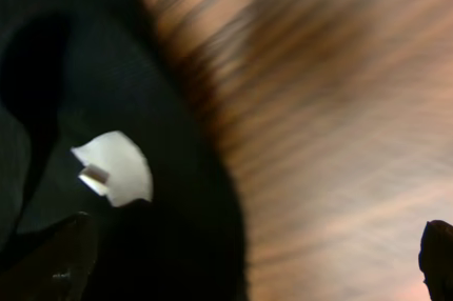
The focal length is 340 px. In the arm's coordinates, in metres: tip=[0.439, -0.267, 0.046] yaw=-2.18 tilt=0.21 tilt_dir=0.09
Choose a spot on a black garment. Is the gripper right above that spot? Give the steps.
Black garment: at (42, 69)
Where the gripper would land: (274, 160)
Offset right in the image ≈ -0.089 m
Offset up in the image ≈ 0.037 m
Image right, in the arm's axes = (cos(yaw), sin(yaw)) = (cos(-2.18), sin(-2.18)) = (-0.572, -0.820)
Image up, in the arm's axes = (-sin(yaw), cos(yaw)) = (0.820, -0.572)
Move = offset right × image right + offset up × image up = -0.089 × (-0.572, -0.820) + 0.037 × (0.820, -0.572) = (0.081, 0.052) m
New position = tip + move = (0.439, -0.267) + (0.081, 0.052) = (0.520, -0.215) m
Length of the move = √(0.081² + 0.052²) = 0.096 m
Lined up (within 0.02 m)? 0.096 ≥ 0.02, so no
